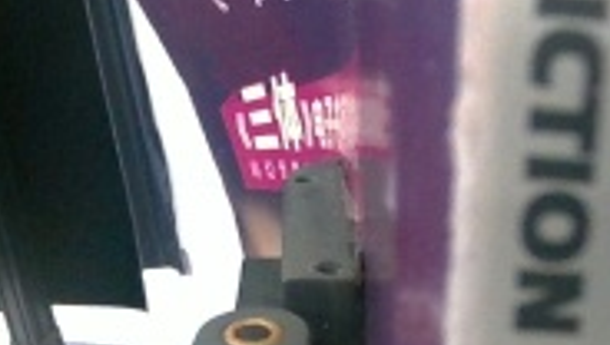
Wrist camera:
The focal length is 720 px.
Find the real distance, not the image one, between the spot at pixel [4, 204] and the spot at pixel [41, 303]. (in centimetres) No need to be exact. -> 26 cm
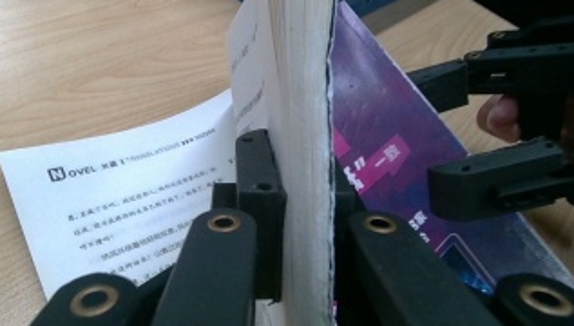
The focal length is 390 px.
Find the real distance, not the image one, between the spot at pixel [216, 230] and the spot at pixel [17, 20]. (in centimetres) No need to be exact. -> 22 cm
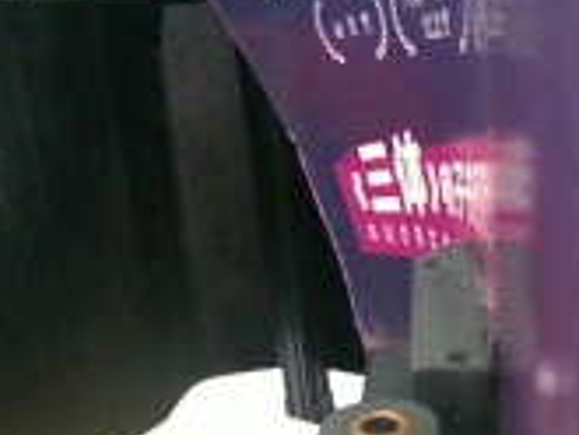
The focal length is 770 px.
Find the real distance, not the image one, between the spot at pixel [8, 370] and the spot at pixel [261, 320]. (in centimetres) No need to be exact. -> 56 cm
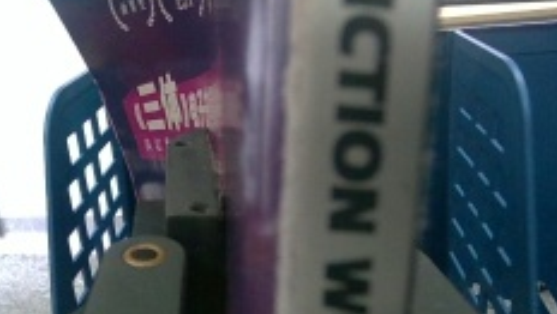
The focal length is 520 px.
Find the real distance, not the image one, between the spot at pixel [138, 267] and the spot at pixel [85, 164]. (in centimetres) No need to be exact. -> 16 cm
